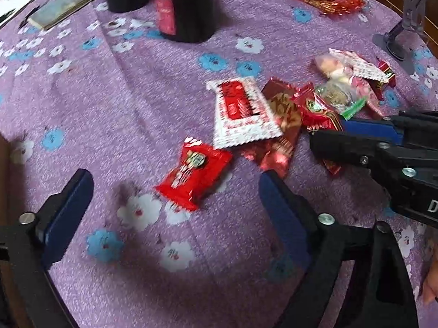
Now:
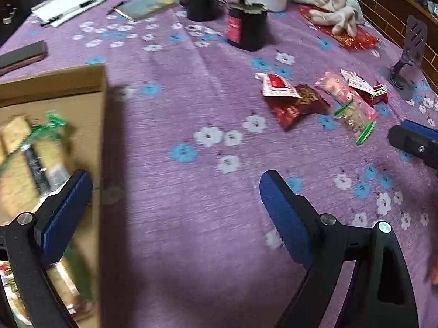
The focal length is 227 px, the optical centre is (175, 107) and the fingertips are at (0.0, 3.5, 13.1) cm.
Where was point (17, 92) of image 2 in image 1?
out of view
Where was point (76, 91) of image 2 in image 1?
out of view
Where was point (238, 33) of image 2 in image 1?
[171, 20]
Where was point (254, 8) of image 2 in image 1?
out of view
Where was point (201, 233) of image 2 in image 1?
out of view
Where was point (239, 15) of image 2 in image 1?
out of view
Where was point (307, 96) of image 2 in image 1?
[294, 109]
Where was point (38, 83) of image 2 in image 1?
out of view
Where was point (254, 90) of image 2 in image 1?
[206, 111]
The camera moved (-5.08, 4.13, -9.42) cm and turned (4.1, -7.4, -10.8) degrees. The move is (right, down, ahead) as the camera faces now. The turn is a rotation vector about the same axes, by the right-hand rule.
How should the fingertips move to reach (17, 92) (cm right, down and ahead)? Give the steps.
Same point in image 1: out of view, so can't triangulate
Estimated depth ≈ 24.8 cm
Right of the camera ≈ -21.1 cm
Down from the camera ≈ -2.1 cm
Offset = (right, down, depth) − fingertips = (-21.1, -2.1, 24.8) − (0.0, 3.5, 13.1) = (-21.1, -5.6, 11.7) cm
Between the fingers? no
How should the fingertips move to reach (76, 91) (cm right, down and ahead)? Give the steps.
Same point in image 1: out of view, so can't triangulate
Estimated depth ≈ 26.0 cm
Right of the camera ≈ -12.2 cm
Down from the camera ≈ -2.0 cm
Offset = (right, down, depth) − fingertips = (-12.2, -2.0, 26.0) − (0.0, 3.5, 13.1) = (-12.2, -5.5, 12.9) cm
Between the fingers? no
